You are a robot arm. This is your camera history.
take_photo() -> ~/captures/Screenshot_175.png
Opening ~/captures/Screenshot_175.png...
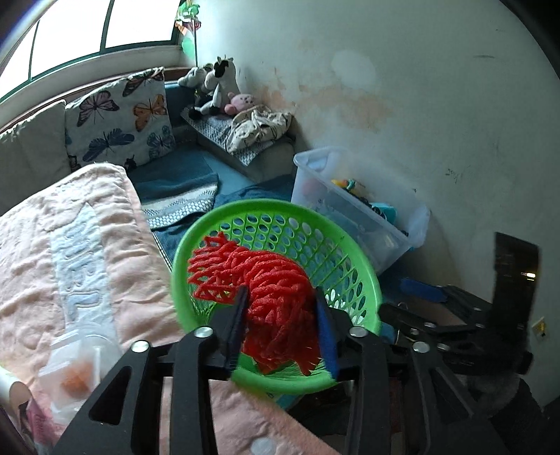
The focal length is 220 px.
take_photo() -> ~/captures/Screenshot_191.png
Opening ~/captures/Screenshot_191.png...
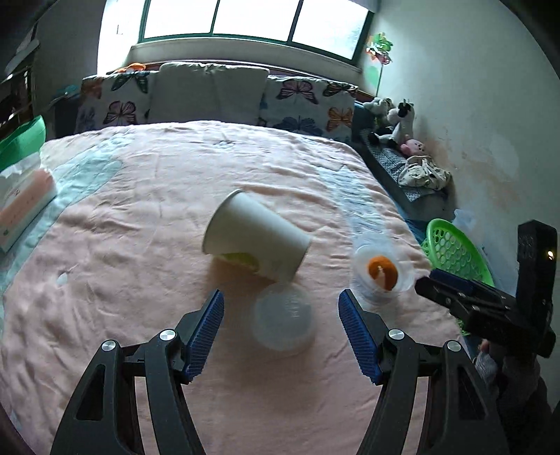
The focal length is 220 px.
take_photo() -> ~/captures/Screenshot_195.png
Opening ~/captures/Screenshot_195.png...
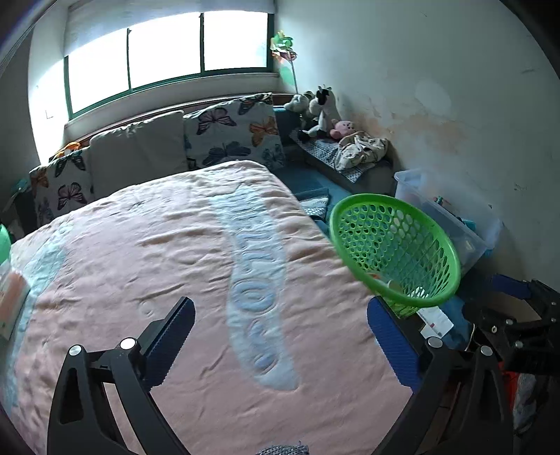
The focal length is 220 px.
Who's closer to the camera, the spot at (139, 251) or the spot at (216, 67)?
spot at (139, 251)
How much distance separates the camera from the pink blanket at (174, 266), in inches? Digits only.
11.4
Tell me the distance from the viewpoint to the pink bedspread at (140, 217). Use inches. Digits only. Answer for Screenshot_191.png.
8.9
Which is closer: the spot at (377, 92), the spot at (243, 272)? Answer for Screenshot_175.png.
spot at (243, 272)
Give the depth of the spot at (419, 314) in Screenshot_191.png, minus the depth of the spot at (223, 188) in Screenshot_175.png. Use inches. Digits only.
-24.7
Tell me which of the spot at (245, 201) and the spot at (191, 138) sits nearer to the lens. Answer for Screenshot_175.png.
spot at (245, 201)
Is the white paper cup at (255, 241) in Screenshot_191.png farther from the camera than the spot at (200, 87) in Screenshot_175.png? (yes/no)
No
